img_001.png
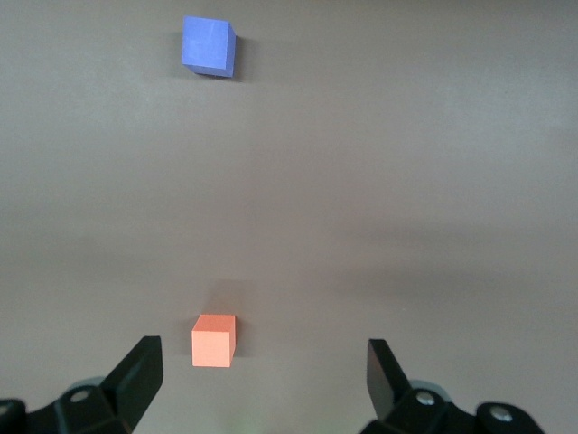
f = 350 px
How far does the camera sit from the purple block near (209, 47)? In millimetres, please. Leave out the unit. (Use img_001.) 463
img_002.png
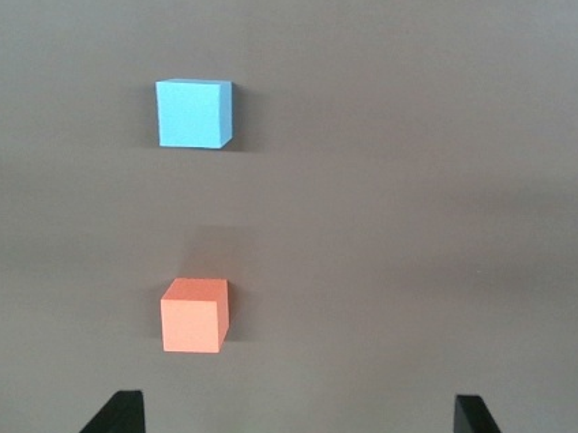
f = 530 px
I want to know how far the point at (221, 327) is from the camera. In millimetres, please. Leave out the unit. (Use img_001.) 571
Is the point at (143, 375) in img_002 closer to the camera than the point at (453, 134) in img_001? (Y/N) N.
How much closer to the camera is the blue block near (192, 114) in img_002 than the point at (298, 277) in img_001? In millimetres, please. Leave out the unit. 89
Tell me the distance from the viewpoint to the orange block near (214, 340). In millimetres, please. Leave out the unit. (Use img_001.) 556
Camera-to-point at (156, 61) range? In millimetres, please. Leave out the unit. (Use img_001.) 521
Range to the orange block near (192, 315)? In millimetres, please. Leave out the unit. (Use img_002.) 580
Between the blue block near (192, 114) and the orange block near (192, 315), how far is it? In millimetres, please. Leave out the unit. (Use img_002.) 215
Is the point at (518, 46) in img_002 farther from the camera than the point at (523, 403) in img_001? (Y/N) N.
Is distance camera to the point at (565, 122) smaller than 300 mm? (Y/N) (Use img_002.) N.
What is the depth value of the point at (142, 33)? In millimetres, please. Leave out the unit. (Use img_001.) 513
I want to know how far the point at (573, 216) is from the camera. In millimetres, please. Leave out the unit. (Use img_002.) 576
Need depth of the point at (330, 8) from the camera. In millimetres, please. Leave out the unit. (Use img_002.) 529
